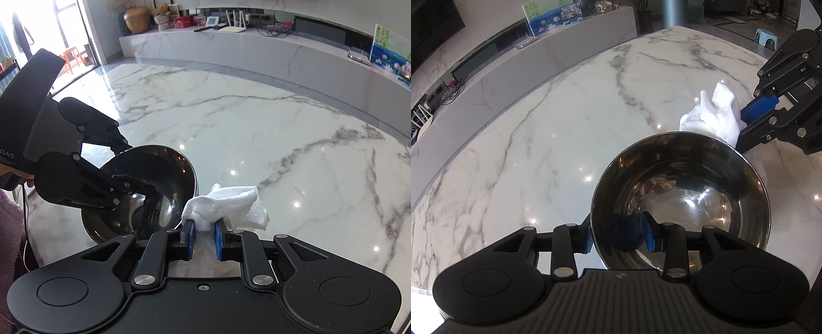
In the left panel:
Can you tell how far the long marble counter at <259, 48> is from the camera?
121 centimeters
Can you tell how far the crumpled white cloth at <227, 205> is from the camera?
13 centimeters
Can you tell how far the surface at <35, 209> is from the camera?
28 centimeters
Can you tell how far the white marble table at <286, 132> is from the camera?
33 centimeters
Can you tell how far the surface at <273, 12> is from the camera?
114 centimeters
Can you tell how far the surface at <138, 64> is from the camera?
67 centimeters
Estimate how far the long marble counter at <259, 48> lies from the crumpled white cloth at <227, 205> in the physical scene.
143 centimeters
